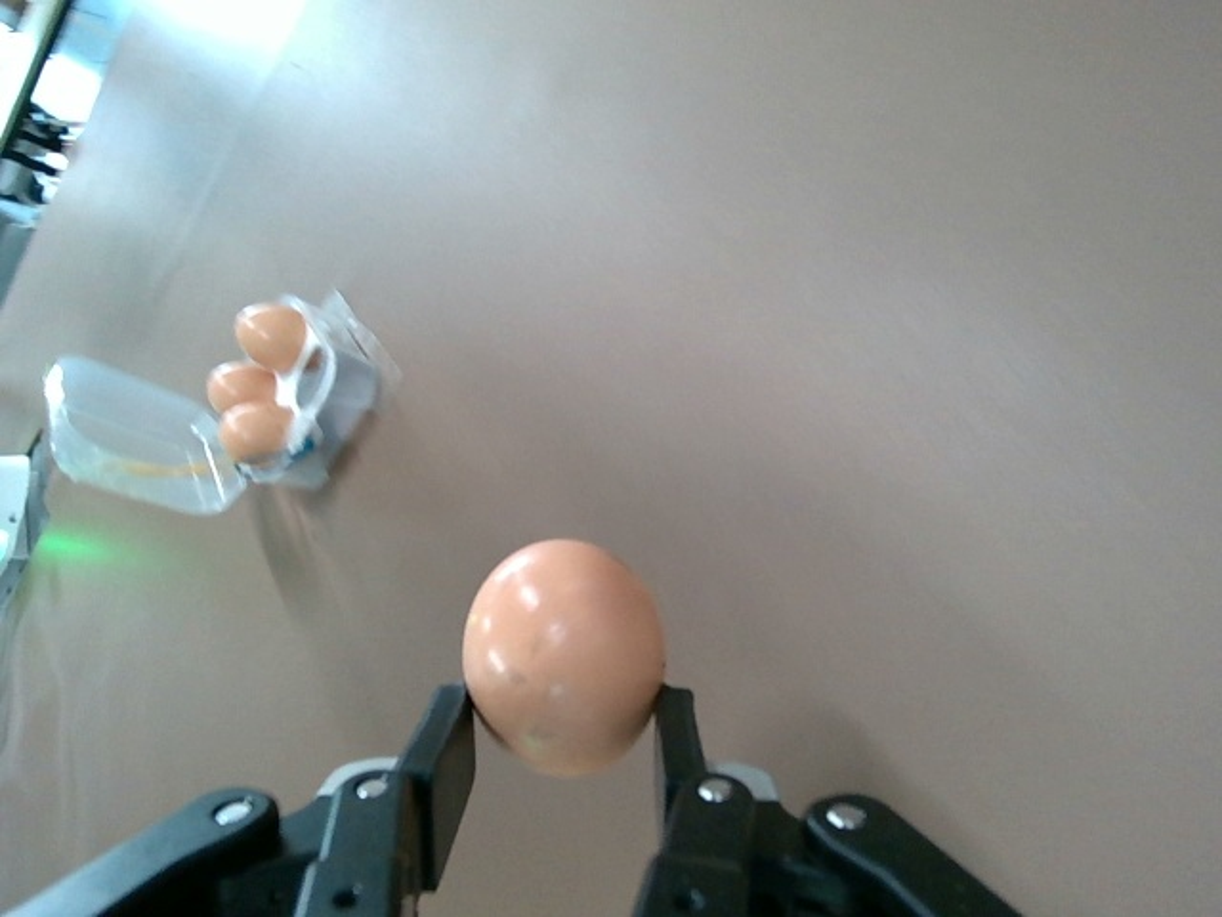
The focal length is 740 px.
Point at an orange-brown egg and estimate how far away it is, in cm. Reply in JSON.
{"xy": [256, 425], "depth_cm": 43.4}
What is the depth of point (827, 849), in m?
0.102
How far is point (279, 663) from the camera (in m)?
0.443
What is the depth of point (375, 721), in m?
0.372
